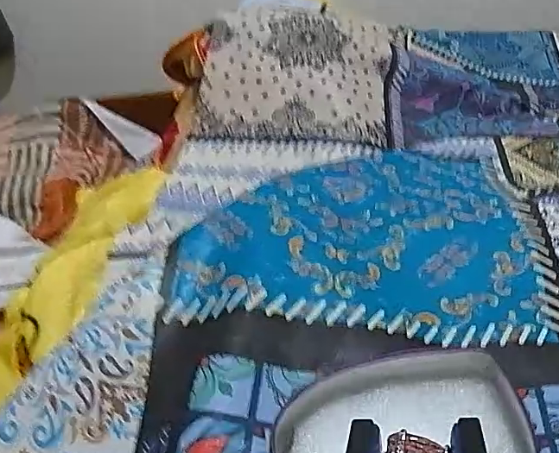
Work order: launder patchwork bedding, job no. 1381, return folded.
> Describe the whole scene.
A bed or similar surface is covered in brightly patterned, patchwork-style fabric with a large blue section. Yellow cloth and other fabrics lie at the left, and a pale wall is behind. At the bottom, dark gripper fingers are in front of an open container with a whitish inside, with something reddish and shiny between them.
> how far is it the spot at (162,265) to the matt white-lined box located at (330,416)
approximately 136 millimeters
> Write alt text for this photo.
A gripper above an open, pale-lined container on a bed with colourful patchwork-print bedding.
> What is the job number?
Job no. 1381
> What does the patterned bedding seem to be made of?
It seems to be made of printed fabric.
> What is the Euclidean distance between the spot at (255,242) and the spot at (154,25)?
approximately 1342 millimeters
